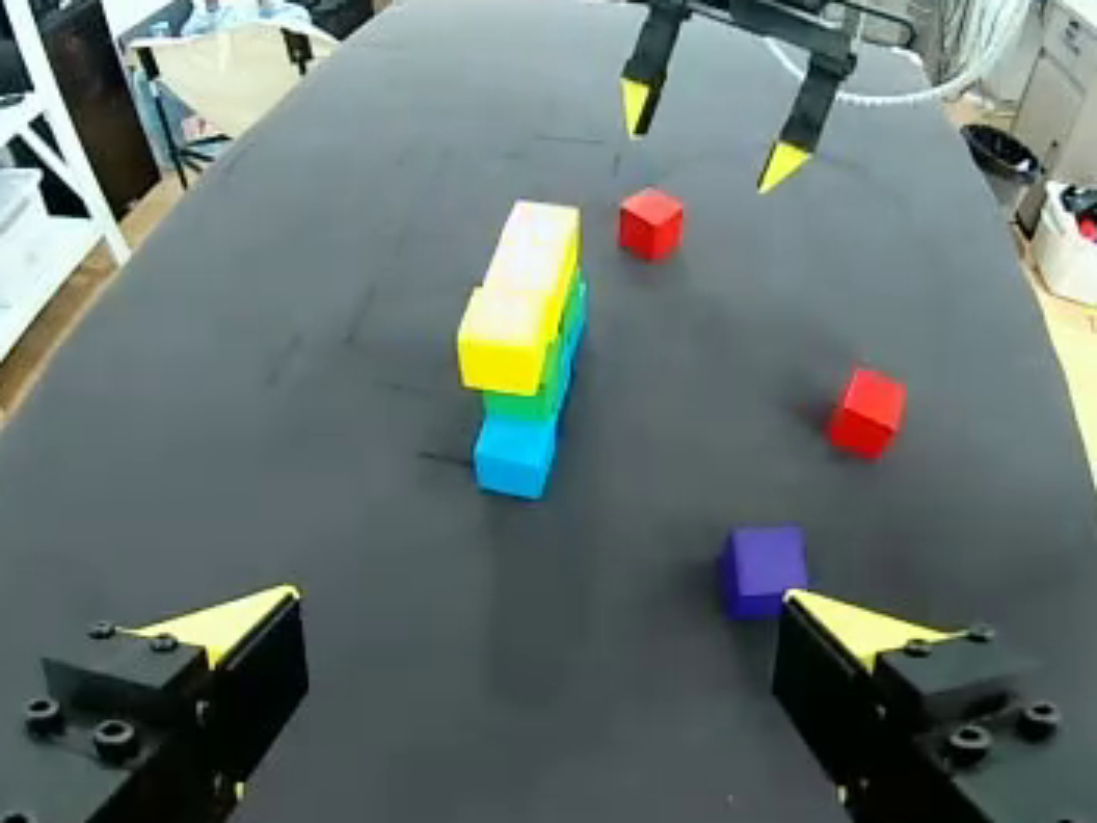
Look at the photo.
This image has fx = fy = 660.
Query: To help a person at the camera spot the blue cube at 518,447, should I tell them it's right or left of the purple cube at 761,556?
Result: Left
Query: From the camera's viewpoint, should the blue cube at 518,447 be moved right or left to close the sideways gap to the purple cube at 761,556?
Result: Right
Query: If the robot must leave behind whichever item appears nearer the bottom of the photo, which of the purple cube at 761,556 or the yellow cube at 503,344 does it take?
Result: The yellow cube
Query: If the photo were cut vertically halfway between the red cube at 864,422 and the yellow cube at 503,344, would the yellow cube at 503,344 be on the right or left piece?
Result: Left
